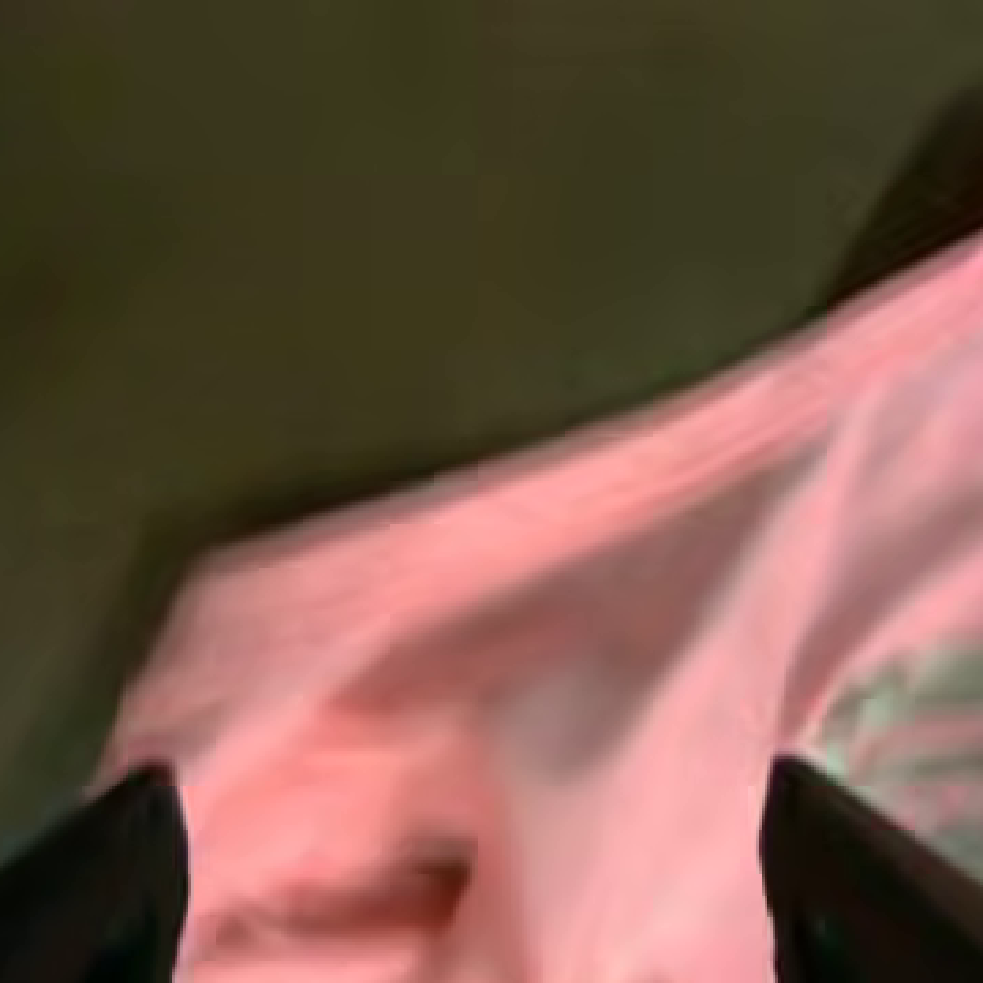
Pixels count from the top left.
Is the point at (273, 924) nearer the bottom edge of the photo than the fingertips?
Yes
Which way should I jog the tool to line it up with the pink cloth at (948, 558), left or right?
Right
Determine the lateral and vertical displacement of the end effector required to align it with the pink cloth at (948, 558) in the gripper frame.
12.0 centimetres to the right, 4.2 centimetres down
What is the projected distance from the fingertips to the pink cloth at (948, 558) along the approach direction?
12.5 centimetres
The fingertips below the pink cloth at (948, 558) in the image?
Yes
